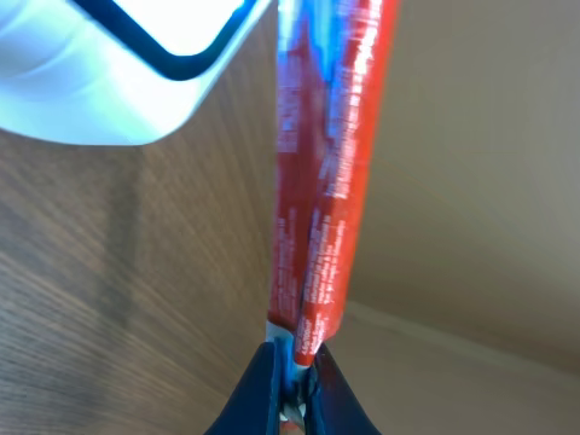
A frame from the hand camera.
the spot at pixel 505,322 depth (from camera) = 582 mm.
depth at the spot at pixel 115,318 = 208 mm.
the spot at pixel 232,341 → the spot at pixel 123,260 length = 190 mm.
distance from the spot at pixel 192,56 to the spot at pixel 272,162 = 242 mm.
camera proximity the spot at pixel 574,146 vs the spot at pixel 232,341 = The spot at pixel 574,146.
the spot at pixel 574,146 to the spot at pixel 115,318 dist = 332 mm.
